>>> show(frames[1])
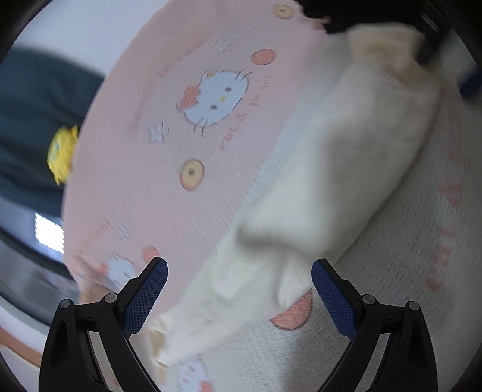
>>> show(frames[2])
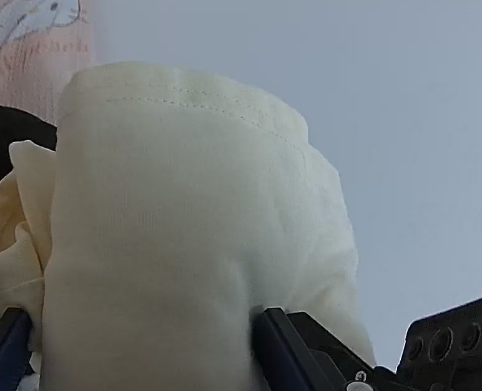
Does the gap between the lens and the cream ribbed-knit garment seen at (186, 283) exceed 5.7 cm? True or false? true
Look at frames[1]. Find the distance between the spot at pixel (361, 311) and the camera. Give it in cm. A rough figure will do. around 6 cm
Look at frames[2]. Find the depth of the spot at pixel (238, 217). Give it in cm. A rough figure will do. around 11 cm
